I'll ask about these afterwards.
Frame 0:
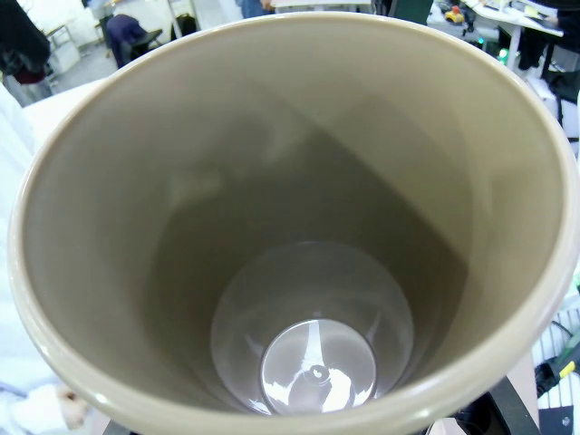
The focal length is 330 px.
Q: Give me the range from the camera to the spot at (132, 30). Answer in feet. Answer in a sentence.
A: Its depth is about 9.2 feet.
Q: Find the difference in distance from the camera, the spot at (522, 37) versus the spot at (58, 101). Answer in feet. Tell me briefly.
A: 1.6 feet, approximately.
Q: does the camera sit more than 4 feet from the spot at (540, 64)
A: Yes.
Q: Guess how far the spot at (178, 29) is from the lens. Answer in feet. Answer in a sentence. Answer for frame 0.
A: Its depth is about 10.1 feet.
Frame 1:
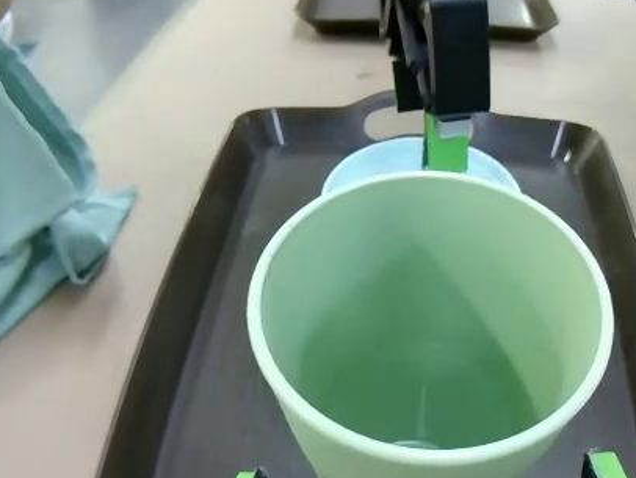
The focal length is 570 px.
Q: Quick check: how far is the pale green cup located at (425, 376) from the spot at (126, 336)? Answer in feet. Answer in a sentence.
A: I get 0.7 feet.
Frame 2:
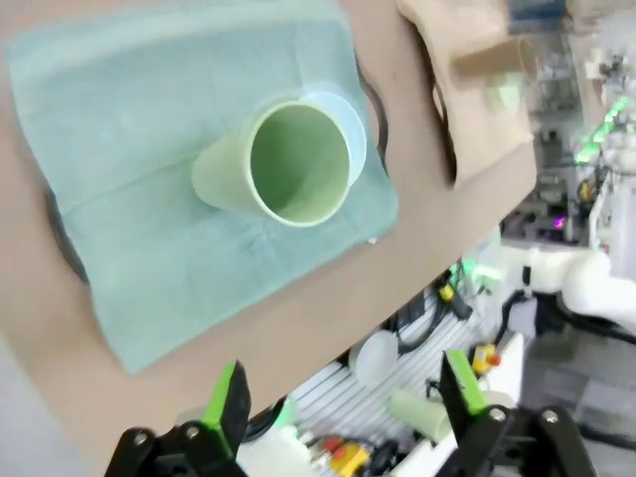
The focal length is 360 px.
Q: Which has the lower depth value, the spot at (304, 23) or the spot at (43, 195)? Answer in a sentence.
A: The spot at (43, 195) is closer.
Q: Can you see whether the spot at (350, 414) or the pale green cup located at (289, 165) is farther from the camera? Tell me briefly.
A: The spot at (350, 414), by depth.
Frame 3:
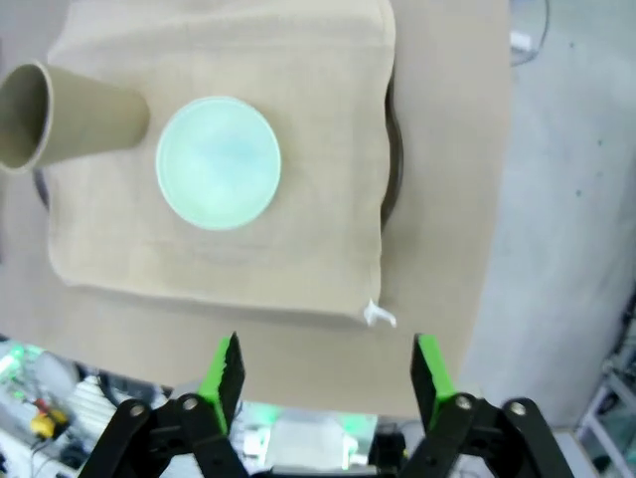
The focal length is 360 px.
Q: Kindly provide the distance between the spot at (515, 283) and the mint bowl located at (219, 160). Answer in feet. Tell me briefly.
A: ~4.4 feet
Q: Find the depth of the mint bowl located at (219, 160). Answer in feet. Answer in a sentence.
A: The mint bowl located at (219, 160) sits about 1.0 feet away.
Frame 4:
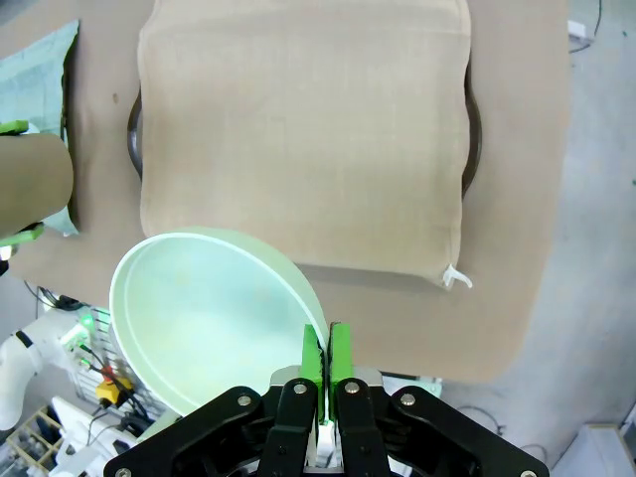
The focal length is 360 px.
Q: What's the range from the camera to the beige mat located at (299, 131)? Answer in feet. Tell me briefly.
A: Approximately 1.3 feet.
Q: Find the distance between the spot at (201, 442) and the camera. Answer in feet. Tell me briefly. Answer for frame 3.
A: Approximately 0.3 feet.
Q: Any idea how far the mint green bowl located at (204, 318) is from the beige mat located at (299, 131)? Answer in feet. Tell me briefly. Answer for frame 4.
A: Approximately 0.9 feet.
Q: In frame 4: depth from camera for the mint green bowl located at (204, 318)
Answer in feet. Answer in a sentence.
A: The depth is 0.6 feet.
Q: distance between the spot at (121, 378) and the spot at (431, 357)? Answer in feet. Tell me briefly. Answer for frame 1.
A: approx 0.6 feet
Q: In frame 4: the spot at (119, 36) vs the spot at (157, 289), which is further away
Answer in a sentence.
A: The farther one is the spot at (119, 36).
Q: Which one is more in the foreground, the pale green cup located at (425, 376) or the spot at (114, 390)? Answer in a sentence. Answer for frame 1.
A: That would be the pale green cup located at (425, 376).
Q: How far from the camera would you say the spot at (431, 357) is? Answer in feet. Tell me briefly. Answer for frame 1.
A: Approximately 0.7 feet.
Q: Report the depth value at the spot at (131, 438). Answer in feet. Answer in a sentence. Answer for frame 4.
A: The spot at (131, 438) sits about 2.7 feet away.
